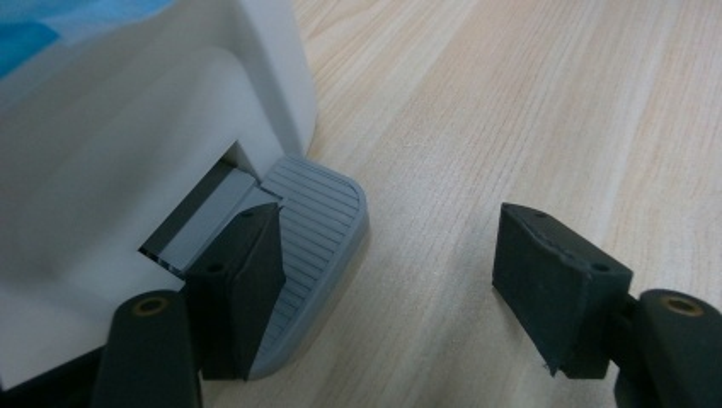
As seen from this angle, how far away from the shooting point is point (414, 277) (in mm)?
116

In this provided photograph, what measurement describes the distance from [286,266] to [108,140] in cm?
4.9

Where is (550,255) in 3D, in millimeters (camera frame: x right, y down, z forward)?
(38, 10, 73)

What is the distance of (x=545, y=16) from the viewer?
17.4 cm

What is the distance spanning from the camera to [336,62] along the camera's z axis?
17.9 centimetres

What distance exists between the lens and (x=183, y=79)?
0.084 meters

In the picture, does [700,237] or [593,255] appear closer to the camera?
[593,255]

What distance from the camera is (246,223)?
3.32 inches

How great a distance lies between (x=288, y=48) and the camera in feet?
0.372

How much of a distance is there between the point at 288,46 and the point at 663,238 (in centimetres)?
12.8

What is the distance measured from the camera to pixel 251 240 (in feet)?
0.255

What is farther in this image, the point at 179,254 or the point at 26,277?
the point at 179,254

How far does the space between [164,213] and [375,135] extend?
3.31 inches

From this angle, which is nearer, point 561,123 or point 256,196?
point 256,196

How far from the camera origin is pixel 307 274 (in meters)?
0.105

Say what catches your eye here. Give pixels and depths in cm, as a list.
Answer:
- grey ribbed pedal [319, 218]: 10.7 cm

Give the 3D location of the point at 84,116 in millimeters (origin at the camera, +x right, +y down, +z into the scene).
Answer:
(-51, -16, 67)

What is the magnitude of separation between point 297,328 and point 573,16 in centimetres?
18.3
